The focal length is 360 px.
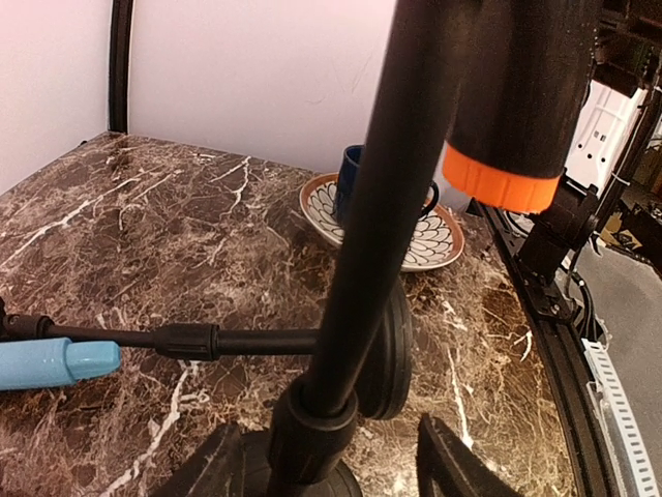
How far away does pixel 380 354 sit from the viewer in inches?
7.30

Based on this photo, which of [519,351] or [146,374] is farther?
[519,351]

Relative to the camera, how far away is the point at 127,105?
24.04 inches

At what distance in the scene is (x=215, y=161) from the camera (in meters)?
0.530

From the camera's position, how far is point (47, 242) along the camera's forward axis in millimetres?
305

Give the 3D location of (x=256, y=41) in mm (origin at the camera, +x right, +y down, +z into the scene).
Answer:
(-112, -353, 525)

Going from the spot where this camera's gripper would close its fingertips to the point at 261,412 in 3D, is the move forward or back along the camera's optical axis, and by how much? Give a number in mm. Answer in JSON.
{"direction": "forward", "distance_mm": 137}

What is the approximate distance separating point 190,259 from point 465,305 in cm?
29.6

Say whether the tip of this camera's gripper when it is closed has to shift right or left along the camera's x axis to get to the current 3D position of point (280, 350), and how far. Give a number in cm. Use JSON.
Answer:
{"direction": "left", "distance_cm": 2.9}

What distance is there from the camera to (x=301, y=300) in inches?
12.88

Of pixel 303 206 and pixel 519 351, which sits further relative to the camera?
pixel 303 206

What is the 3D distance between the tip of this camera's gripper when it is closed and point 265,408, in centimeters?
15.8

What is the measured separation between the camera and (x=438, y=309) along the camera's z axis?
0.355 meters

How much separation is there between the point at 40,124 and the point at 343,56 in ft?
1.670

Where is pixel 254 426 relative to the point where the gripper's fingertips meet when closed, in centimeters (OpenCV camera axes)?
(-4.8, 6.6, 12.7)

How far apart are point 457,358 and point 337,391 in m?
0.269

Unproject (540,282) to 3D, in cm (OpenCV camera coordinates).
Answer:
(29.3, 4.3, 41.4)

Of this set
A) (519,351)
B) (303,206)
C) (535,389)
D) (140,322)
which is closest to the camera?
(140,322)

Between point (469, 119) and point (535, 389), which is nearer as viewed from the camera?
point (469, 119)

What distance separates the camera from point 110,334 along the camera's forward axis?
8.08 inches

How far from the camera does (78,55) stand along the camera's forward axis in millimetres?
442

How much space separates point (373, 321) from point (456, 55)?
0.150 feet

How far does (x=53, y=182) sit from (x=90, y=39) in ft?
0.932

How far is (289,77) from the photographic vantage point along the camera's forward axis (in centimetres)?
55.4

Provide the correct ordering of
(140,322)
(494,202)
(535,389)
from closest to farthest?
(494,202), (140,322), (535,389)

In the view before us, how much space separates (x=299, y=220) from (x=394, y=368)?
11.28 inches

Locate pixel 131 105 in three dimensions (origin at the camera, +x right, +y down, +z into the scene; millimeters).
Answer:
(-388, -296, 612)
